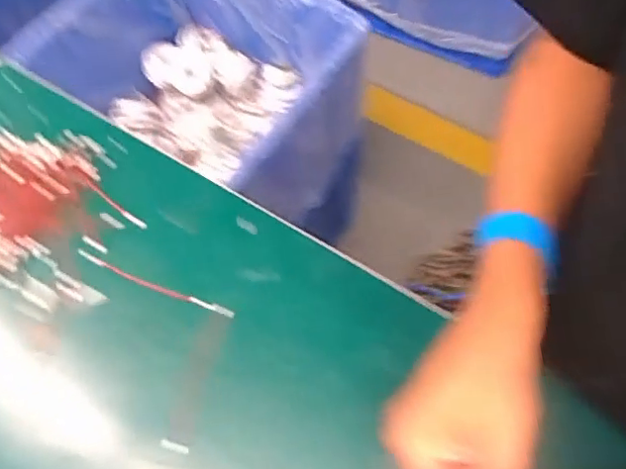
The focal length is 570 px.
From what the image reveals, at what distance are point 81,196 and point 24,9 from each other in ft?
2.227

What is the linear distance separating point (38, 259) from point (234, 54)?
0.616 metres

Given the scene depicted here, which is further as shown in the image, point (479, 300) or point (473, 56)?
point (473, 56)

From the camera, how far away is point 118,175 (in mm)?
504

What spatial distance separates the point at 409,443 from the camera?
0.304 metres

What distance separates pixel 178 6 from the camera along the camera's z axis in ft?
3.212

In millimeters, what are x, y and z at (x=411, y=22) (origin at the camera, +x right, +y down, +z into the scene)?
(236, -509, 1371)

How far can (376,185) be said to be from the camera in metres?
1.311

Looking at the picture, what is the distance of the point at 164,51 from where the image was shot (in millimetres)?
977

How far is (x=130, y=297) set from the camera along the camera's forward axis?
0.452 meters

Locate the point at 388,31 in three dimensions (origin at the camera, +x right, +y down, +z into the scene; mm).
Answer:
(186, -500, 1405)

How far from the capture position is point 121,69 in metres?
0.950

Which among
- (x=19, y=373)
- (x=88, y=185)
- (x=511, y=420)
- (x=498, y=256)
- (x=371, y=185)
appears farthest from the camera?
(x=371, y=185)

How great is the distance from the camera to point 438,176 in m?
1.315

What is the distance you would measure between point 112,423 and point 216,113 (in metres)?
0.686

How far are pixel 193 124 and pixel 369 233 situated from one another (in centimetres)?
48.9

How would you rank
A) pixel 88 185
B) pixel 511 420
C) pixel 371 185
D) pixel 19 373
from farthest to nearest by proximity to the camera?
pixel 371 185 → pixel 88 185 → pixel 19 373 → pixel 511 420

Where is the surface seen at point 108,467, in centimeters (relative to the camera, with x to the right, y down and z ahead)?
(-15.1, 17.3, 42.4)

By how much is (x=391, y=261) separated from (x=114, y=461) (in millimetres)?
919

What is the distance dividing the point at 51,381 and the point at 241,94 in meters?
0.651

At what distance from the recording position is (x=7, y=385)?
440 mm

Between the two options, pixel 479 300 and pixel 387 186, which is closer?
pixel 479 300

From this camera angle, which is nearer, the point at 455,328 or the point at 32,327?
the point at 455,328
